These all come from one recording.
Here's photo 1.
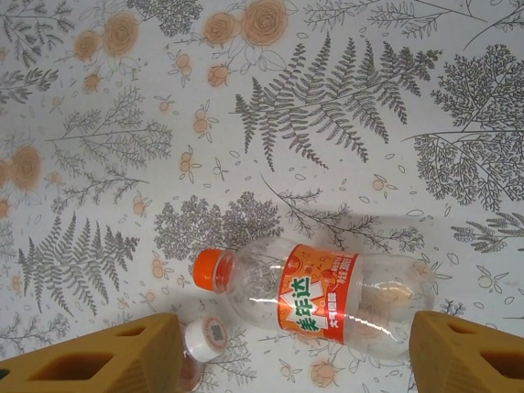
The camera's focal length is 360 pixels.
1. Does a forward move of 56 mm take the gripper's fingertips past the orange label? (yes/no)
No
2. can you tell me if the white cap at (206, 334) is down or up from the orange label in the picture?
Down
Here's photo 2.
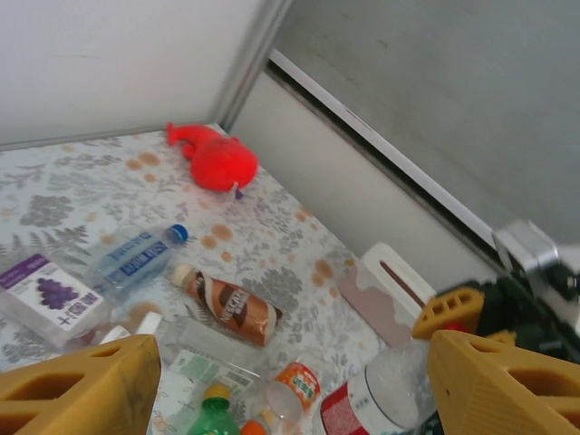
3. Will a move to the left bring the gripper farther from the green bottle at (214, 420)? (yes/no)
No
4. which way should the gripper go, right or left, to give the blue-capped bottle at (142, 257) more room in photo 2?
Right
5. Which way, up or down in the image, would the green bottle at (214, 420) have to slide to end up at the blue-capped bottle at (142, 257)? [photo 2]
Up
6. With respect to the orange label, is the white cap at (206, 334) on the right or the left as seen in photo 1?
Left
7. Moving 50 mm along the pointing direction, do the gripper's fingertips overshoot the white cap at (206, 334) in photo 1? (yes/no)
No
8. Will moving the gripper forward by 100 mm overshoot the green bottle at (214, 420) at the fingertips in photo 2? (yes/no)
No
